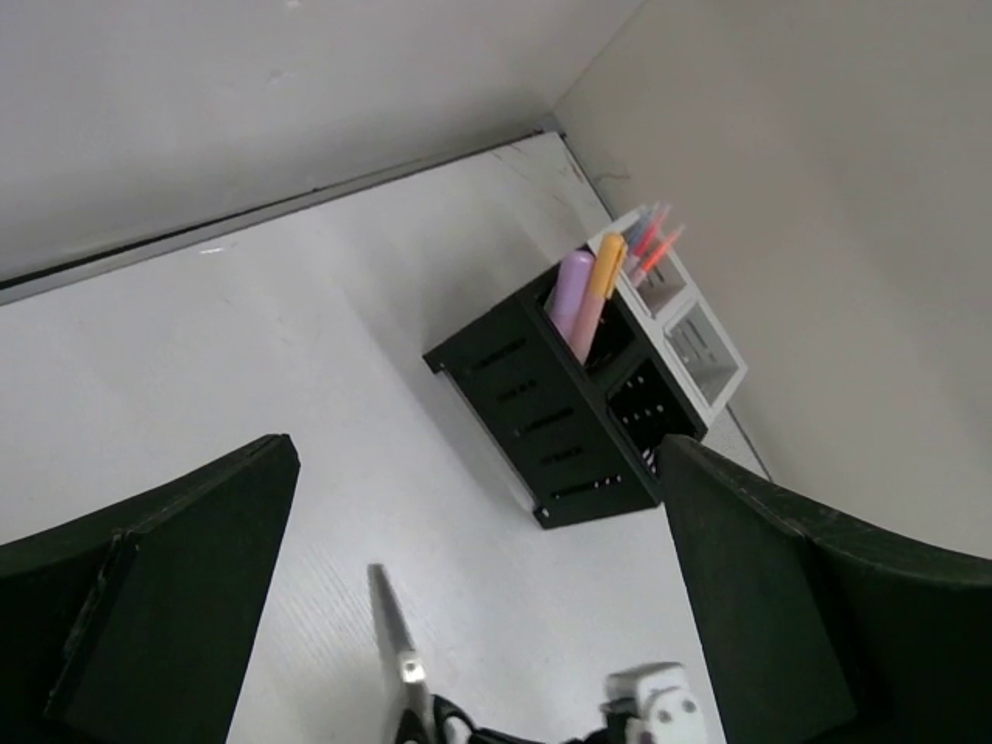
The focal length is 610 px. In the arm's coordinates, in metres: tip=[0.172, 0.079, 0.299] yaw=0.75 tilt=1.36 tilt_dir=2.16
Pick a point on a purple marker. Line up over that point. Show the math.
Purple marker: pixel (577, 264)
Going straight down, the gripper lands at: (215, 568)
Offset right in the image ≈ 0.173 m
Offset up in the image ≈ 0.202 m
Image right, in the arm's axes = (cos(yaw), sin(yaw)) = (cos(0.75), sin(0.75)) = (0.732, 0.682)
Image up, in the arm's axes = (-sin(yaw), cos(yaw)) = (-0.682, 0.732)
Move = offset right × image right + offset up × image up = 0.173 × (0.732, 0.682) + 0.202 × (-0.682, 0.732) = (-0.011, 0.266) m
Goal = tip + move = (0.172, 0.079) + (-0.011, 0.266) = (0.161, 0.345) m
Length of the move = √((-0.011)² + 0.266²) = 0.266 m
Lined up already (within 0.02 m)? 0.266 ≥ 0.02, so no
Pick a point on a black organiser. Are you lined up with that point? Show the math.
Black organiser: pixel (580, 433)
Going straight down, the gripper lands at: (215, 568)
Offset right in the image ≈ 0.215 m
Offset up in the image ≈ 0.100 m
Image right, in the arm's axes = (cos(yaw), sin(yaw)) = (cos(0.75), sin(0.75)) = (0.732, 0.682)
Image up, in the arm's axes = (-sin(yaw), cos(yaw)) = (-0.682, 0.732)
Move = offset right × image right + offset up × image up = 0.215 × (0.732, 0.682) + 0.100 × (-0.682, 0.732) = (0.089, 0.220) m
Goal = tip + move = (0.172, 0.079) + (0.089, 0.220) = (0.261, 0.299) m
Length of the move = √(0.089² + 0.220²) = 0.237 m
Lined up (within 0.02 m)? 0.237 ≥ 0.02, so no
